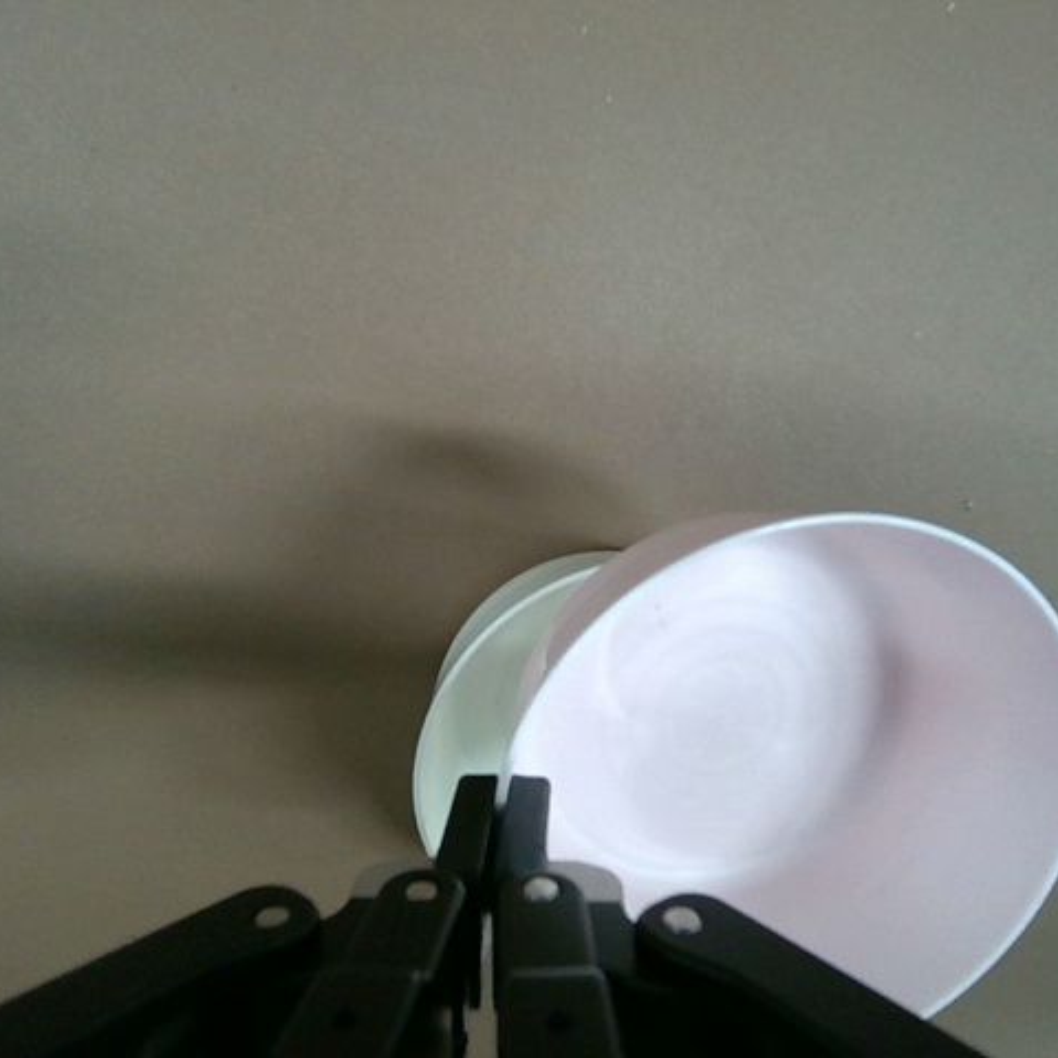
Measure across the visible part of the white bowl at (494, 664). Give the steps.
True span: about 8.1 cm
Opposite edges: (417, 824), (552, 561)
Span in the image = sqrt((552 - 417)^2 + (824 - 561)^2) = 296 px
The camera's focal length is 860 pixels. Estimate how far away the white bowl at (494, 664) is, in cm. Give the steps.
Distance = focal length * true span / span in the image = 860 * 8.1 / 296 = 23.5 cm
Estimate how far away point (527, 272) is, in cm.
23.0
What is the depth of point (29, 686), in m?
0.227
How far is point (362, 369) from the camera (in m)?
0.226
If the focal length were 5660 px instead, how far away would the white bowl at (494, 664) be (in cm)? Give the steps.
Distance = focal length * true span / span in the image = 5660 * 8.1 / 296 = 154.9 cm
